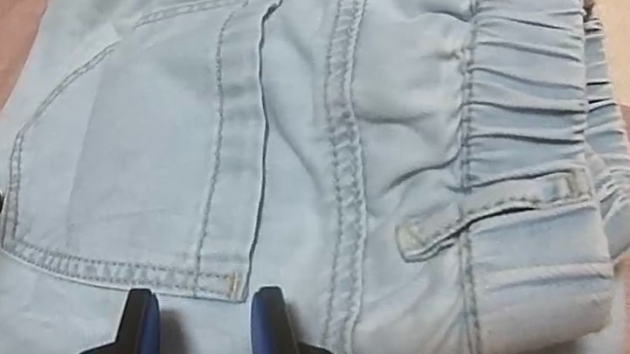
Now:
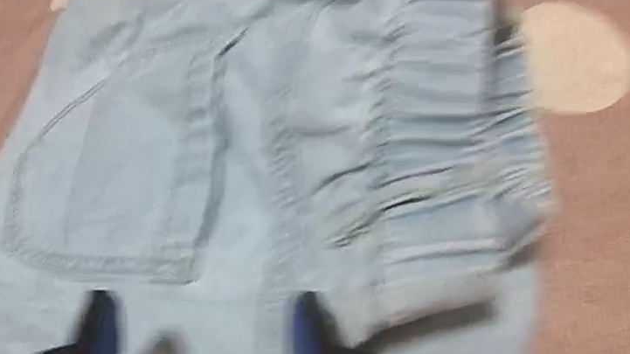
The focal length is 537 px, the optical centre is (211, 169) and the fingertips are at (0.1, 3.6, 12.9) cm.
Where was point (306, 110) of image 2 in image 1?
[373, 92]
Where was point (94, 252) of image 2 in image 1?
[112, 255]
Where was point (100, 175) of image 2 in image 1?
[112, 159]
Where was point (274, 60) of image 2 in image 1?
[327, 30]
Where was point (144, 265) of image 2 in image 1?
[178, 277]
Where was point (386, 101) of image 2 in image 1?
[472, 87]
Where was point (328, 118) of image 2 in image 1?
[402, 103]
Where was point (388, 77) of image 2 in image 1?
[472, 58]
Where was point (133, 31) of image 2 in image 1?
out of view
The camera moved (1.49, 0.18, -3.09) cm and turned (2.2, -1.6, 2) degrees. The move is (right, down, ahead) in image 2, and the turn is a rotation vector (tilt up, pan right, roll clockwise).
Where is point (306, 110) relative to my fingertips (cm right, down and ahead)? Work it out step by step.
Same point in image 1: (373, 92)
Lens distortion: small
With the camera's turn undone = (373, 92) rotated by (-2.2, 1.6, -2) degrees = (386, 106)
Parallax in x = 386 - 306 = 80 px
Pixels from centre = 386 - 211 = 175 px
Depth = (focal length * move right - pixels from centre * move ahead) / parallax = (537 * 1.49 - 175 * (-3.09)) / 80 = (800.13 - (-540.75)) / 80 = 1340.88 / 80 = 16.8 cm
Right of the camera = (x - centre x) * depth / focal length = (306 - 211) * 16.8 / 537 = 3.0 cm
Down from the camera = (y - centre y) * depth / focal length = (110 - 169) * 16.8 / 537 = -1.8 cm
From the fingertips = (right, down, depth) - fingertips = (3.0, -1.8, 16.8) - (0.1, 3.6, 12.9) = (2.9, -5.4, 3.9) cm
Would closing now pinch that exact spot? no
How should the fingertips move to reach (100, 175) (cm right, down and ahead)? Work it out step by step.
Same point in image 1: (112, 159)
Lens distortion: small
With the camera's turn undone = (112, 159) rotated by (-2.2, 1.6, -2) degrees = (127, 183)
Parallax in x = 127 - 100 = 27 px
Pixels from centre = 127 - 211 = -84 px
Depth = (focal length * move right - pixels from centre * move ahead) / parallax = (537 * 1.49 - (-84) * (-3.09)) / 27 = (800.13 - 259.56) / 27 = 540.57 / 27 = 20.0 cm
Right of the camera = (x - centre x) * depth / focal length = (100 - 211) * 20.0 / 537 = -4.1 cm
Down from the camera = (y - centre y) * depth / focal length = (175 - 169) * 20.0 / 537 = 0.2 cm
From the fingertips = (right, down, depth) - fingertips = (-4.1, 0.2, 20.0) - (0.1, 3.6, 12.9) = (-4.2, -3.4, 7.1) cm
Would closing now pinch that exact spot? no
